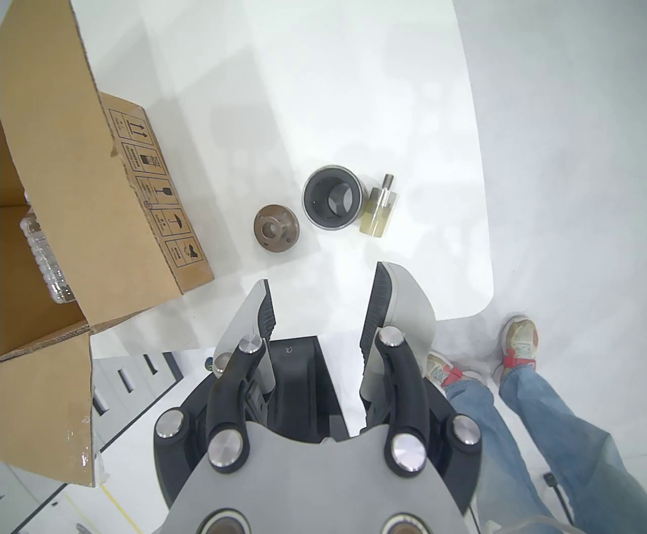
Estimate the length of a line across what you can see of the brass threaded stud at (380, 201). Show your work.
Real span ≈ 6.4 cm
Edges: (370, 235), (389, 174)
Span in pixels = √((389 − 370)² + (235 − 174)²) = 64 px
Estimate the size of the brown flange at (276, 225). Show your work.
Real span ≈ 5.6 cm
Edges: (276, 205), (276, 252)
Span in pixels = 252 − 205 = 47 px
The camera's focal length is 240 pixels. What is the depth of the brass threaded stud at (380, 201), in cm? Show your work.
Distance from the camera = focal length × real span / span in pixels = 240 × 6.4 / 64 = 24.0 cm
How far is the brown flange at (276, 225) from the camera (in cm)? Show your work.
Distance from the camera = focal length × real span / span in pixels = 240 × 5.6 / 47 = 28.6 cm
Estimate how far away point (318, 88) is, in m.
0.25
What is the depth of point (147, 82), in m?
0.29
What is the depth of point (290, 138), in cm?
26.8
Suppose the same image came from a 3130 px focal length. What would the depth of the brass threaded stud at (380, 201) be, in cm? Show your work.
Distance from the camera = focal length × real span / span in pixels = 3130 × 6.4 / 64 = 313.0 cm
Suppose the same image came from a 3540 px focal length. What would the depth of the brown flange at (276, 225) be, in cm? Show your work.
Distance from the camera = focal length × real span / span in pixels = 3540 × 5.6 / 47 = 421.8 cm
